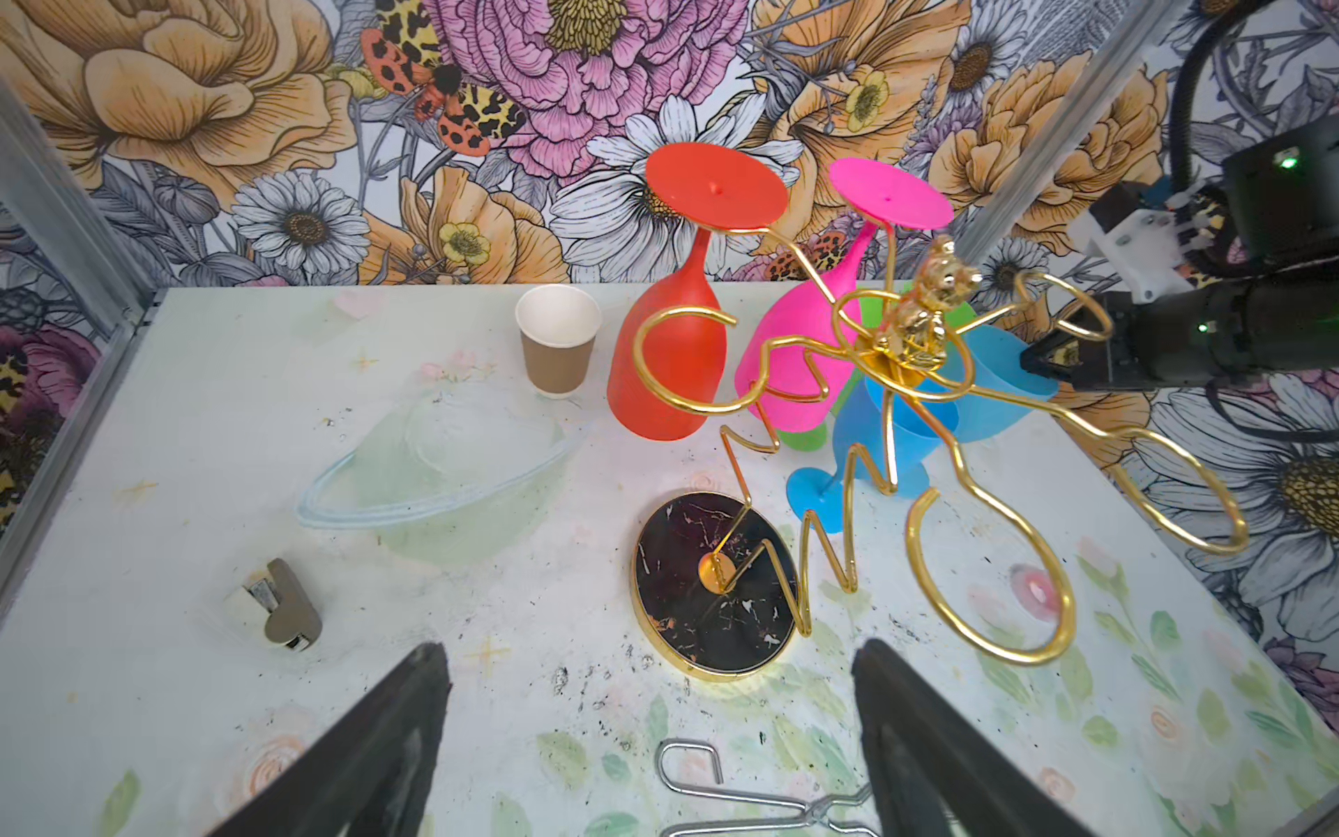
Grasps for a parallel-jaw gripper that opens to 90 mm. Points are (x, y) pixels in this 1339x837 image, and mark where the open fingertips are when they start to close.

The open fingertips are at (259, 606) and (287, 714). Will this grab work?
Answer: No

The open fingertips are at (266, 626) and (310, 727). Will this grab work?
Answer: No

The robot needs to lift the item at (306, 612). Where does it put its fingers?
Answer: [[233, 645], [322, 587]]

